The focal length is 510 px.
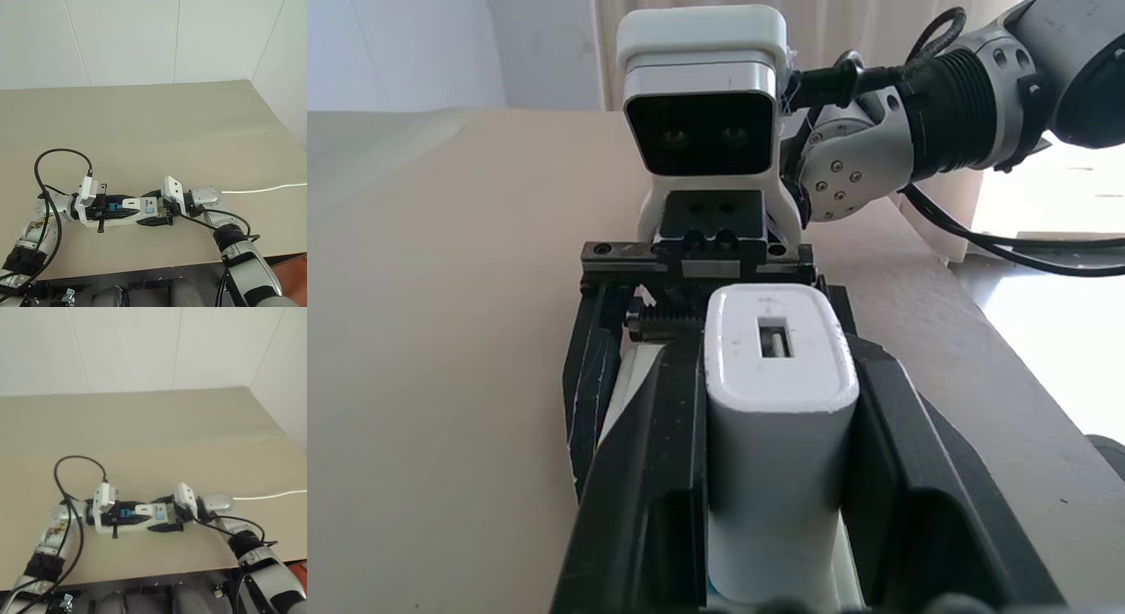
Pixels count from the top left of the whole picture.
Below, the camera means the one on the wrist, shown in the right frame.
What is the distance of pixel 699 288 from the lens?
6.67 inches

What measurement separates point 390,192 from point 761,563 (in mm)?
412

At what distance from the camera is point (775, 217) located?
0.628ft

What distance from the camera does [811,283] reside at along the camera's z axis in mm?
165

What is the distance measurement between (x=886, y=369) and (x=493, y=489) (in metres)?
0.129

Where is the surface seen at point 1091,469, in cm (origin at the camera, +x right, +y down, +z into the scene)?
(12.4, 5.3, 16.4)

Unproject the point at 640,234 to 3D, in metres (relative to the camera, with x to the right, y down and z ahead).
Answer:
(-0.031, -0.030, 0.207)

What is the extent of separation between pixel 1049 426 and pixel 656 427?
17.4cm

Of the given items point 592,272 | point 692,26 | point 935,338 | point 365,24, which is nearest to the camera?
point 692,26

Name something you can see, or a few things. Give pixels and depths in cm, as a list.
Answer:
- charger (777, 422): 6.8 cm

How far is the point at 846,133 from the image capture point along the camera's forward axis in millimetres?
237

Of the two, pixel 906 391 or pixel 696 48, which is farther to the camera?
pixel 696 48

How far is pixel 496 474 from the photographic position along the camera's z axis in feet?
0.517

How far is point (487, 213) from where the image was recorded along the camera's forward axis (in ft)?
1.120

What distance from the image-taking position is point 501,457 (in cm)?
16.2

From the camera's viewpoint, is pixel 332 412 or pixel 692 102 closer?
pixel 692 102

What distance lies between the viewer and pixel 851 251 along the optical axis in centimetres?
29.7

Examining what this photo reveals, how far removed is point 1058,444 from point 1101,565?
1.76 inches
